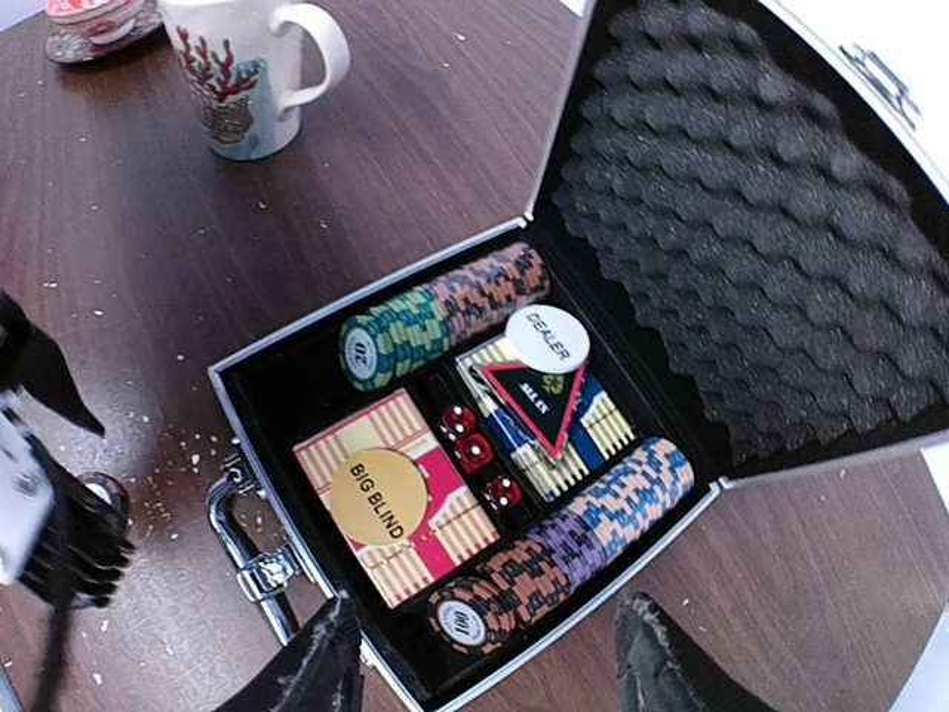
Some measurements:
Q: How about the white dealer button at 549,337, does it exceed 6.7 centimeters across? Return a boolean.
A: false
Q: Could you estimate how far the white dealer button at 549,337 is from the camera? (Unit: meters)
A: 0.27 meters, roughly.
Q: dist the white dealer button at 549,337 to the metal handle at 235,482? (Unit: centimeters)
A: 18 centimeters
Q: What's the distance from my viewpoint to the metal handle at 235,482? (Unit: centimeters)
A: Somewhere near 22 centimeters.
